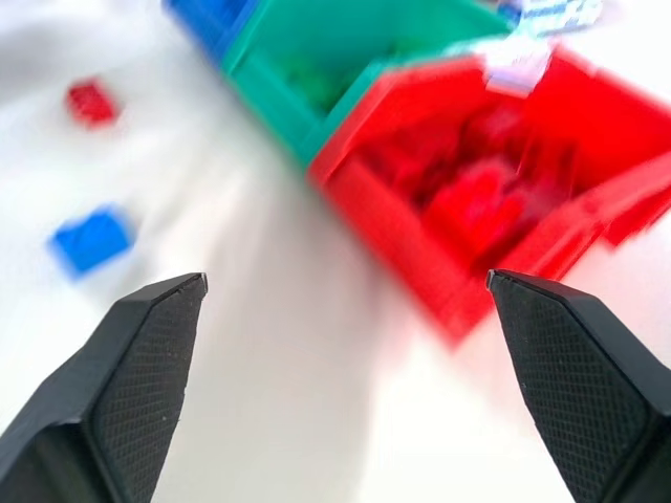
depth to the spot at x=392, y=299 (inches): 8.7
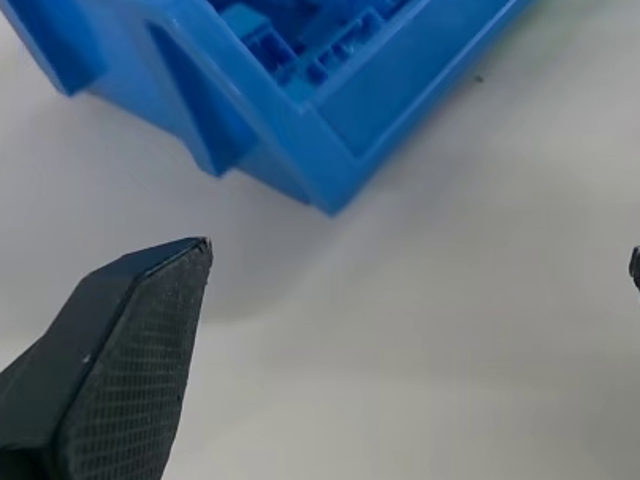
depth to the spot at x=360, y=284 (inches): 7.8
